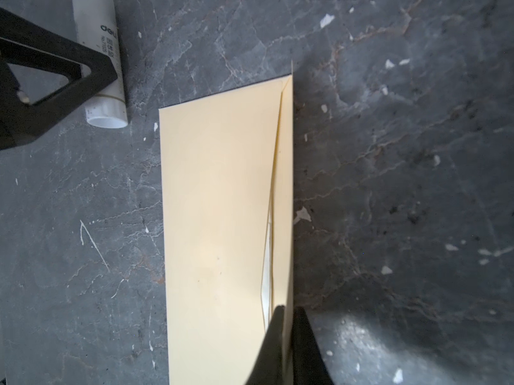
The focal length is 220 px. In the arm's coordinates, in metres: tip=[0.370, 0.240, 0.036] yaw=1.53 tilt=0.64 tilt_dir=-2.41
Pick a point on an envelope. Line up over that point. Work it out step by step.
Envelope: at (226, 134)
Spot straight below the gripper: (307, 292)
Offset right in the picture ≈ -0.050 m
Offset up in the picture ≈ 0.084 m
Picture right, in the arm's axes = (cos(yaw), sin(yaw)) = (cos(1.53), sin(1.53)) = (0.041, 0.999)
Picture up, in the arm's axes = (-sin(yaw), cos(yaw)) = (-0.999, 0.041)
Move = offset right × picture right + offset up × picture up = -0.050 × (0.041, 0.999) + 0.084 × (-0.999, 0.041) = (-0.086, -0.047) m
Target = tip + move = (0.370, 0.240) + (-0.086, -0.047) = (0.284, 0.193) m
Length of the move = √((-0.086)² + (-0.047)²) = 0.098 m
Lined up before the move (within 0.02 m)? 0.098 ≥ 0.02, so no
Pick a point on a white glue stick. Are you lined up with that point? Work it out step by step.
White glue stick: at (93, 18)
Spot straight below the gripper: (307, 292)
Offset right in the picture ≈ -0.157 m
Offset up in the picture ≈ 0.171 m
Picture right, in the arm's axes = (cos(yaw), sin(yaw)) = (cos(1.53), sin(1.53)) = (0.041, 0.999)
Picture up, in the arm's axes = (-sin(yaw), cos(yaw)) = (-0.999, 0.041)
Move = offset right × picture right + offset up × picture up = -0.157 × (0.041, 0.999) + 0.171 × (-0.999, 0.041) = (-0.177, -0.150) m
Target = tip + move = (0.370, 0.240) + (-0.177, -0.150) = (0.193, 0.090) m
Length of the move = √((-0.177)² + (-0.150)²) = 0.232 m
Lined up (within 0.02 m)? 0.232 ≥ 0.02, so no
